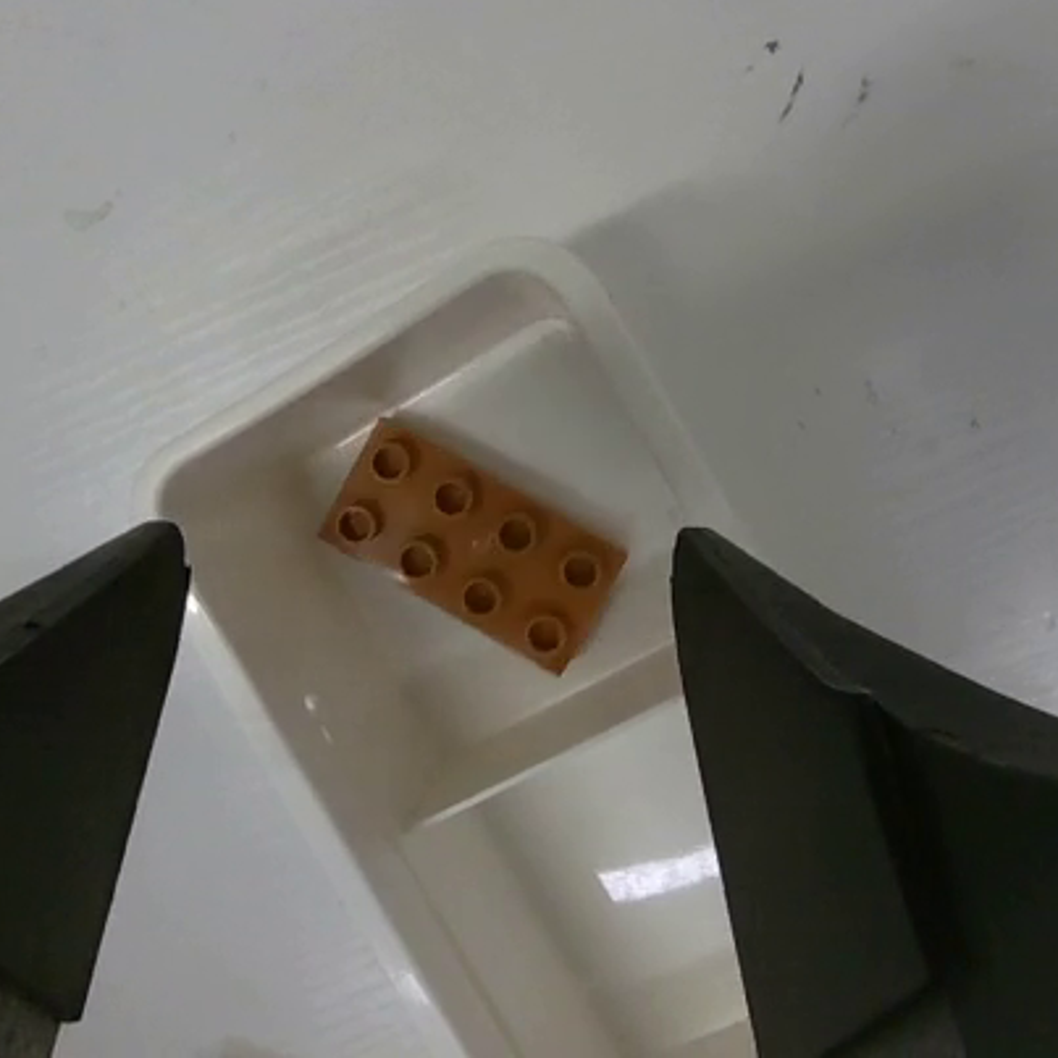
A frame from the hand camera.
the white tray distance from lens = 10 in.
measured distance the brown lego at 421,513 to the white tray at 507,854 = 3 in.
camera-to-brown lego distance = 9 in.
